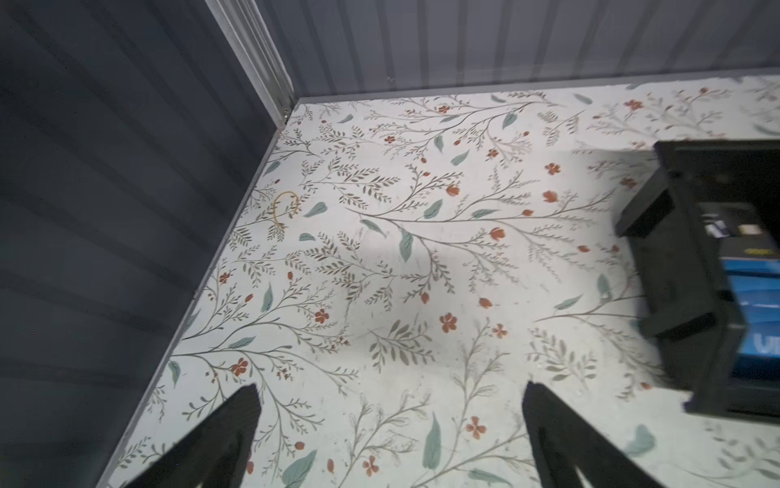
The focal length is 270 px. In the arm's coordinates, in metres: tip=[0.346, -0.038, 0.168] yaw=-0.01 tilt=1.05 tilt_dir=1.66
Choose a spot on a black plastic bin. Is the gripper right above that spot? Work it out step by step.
Black plastic bin: at (684, 261)
Going straight down, the gripper lands at: (419, 418)
Error right in the picture ≈ 0.190 m
Error up in the picture ≈ 0.083 m
Picture right, in the arm's axes = (cos(yaw), sin(yaw)) = (cos(-0.01), sin(-0.01)) = (1.000, -0.010)
Picture up, in the arm's axes = (-sin(yaw), cos(yaw)) = (0.010, 1.000)
Move = error right * picture right + error up * picture up = 0.190 * (1.000, -0.010) + 0.083 * (0.010, 1.000) = (0.191, 0.081) m
Target = tip + move = (0.346, -0.038) + (0.191, 0.081) = (0.537, 0.043) m
Distance to move = sqrt(0.191^2 + 0.081^2) = 0.207 m
Lined up (within 0.02 m)? 0.207 >= 0.02, so no
